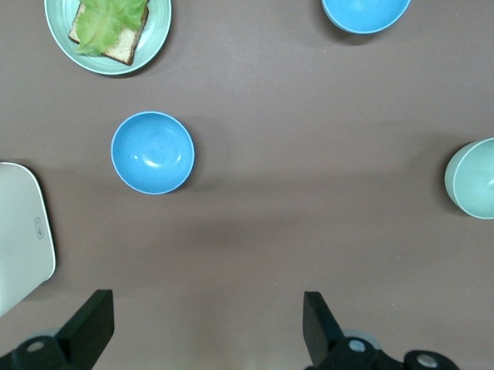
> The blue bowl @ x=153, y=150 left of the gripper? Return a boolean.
True
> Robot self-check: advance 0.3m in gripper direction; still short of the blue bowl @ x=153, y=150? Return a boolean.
True
